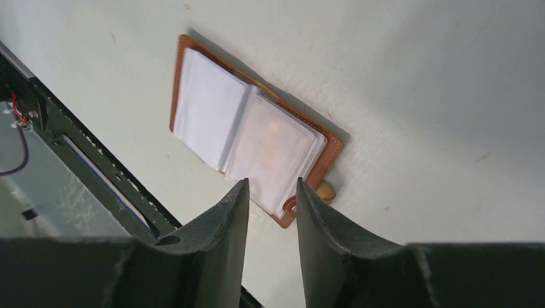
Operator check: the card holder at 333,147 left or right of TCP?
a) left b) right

b)

